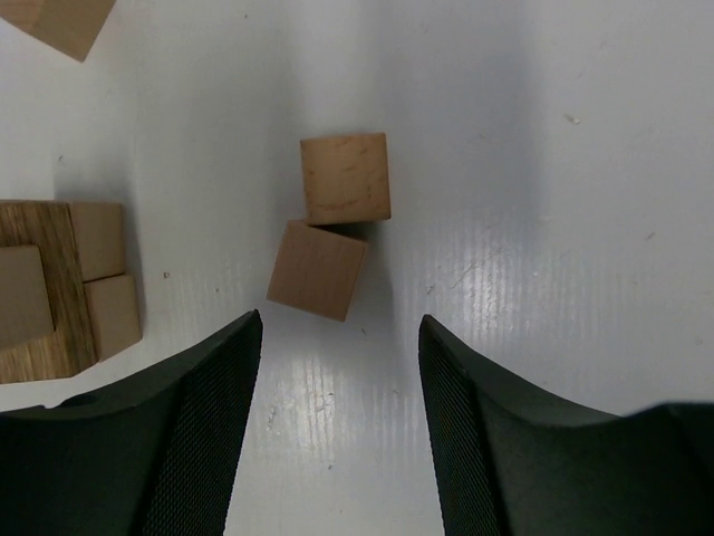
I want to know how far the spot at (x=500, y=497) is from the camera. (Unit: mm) 64
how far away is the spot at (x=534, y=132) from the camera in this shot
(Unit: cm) 17.4
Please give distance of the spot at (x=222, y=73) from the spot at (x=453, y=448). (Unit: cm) 16.1
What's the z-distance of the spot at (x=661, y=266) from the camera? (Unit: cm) 18.0
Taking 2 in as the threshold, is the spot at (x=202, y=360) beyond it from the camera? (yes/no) yes
